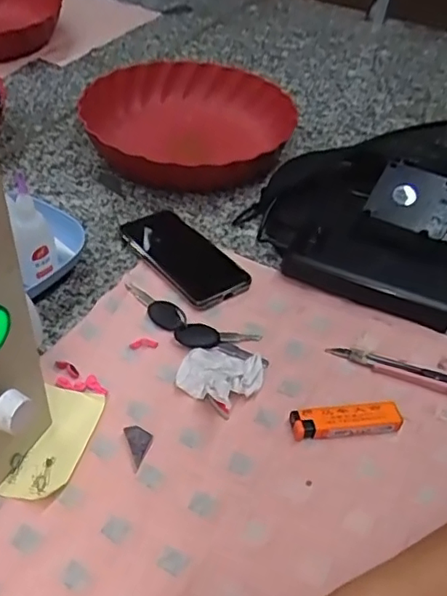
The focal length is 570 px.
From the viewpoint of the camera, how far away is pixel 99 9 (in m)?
1.152

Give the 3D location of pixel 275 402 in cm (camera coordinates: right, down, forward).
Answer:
(4.1, 8.4, 45.6)

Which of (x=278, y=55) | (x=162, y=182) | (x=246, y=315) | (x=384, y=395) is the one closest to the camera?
(x=384, y=395)

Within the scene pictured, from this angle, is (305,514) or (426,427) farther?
(426,427)

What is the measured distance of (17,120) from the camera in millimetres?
769

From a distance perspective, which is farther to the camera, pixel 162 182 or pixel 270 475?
pixel 162 182

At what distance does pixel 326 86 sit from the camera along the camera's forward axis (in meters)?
0.926

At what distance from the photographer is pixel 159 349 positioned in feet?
1.581

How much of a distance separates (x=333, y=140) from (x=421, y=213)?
254mm

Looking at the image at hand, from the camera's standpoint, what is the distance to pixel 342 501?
15.46 inches

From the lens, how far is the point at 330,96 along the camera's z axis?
90.0cm

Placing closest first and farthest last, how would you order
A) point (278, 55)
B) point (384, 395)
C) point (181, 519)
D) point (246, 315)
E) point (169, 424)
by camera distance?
1. point (181, 519)
2. point (169, 424)
3. point (384, 395)
4. point (246, 315)
5. point (278, 55)

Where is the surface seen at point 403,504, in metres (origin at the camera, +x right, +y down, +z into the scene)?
(0.125, 0.146, 0.398)

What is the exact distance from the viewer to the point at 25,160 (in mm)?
694

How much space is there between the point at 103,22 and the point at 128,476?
1.010 metres

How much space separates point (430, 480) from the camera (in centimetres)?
41.5

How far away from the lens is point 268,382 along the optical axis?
469 millimetres

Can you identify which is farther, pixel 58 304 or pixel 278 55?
pixel 278 55

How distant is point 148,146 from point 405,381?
47.2cm

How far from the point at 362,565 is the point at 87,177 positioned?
506mm

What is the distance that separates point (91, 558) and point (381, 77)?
0.866m

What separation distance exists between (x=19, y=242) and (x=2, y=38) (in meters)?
0.557

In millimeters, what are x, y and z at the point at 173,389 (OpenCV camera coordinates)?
(-40, 74, 451)
